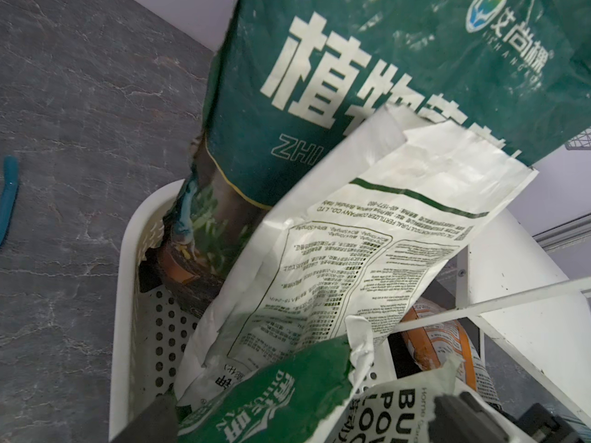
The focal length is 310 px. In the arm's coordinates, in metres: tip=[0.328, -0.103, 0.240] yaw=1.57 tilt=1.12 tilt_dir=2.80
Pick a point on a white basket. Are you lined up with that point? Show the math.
White basket: pixel (124, 299)
Going straight down, the gripper lands at: (145, 427)
Error right in the picture ~ -0.047 m
Error up in the picture ~ 0.065 m
Picture right, in the arm's axes = (cos(yaw), sin(yaw)) = (cos(1.57), sin(1.57)) = (0.001, 1.000)
Picture up, in the arm's axes = (-sin(yaw), cos(yaw)) = (-1.000, 0.001)
Move = error right * picture right + error up * picture up = -0.047 * (0.001, 1.000) + 0.065 * (-1.000, 0.001) = (-0.065, -0.047) m
Target = tip + move = (0.328, -0.103) + (-0.065, -0.047) = (0.263, -0.150) m
Distance to move = sqrt((-0.065)**2 + (-0.047)**2) = 0.080 m
Lined up (within 0.02 m)? 0.080 >= 0.02, so no
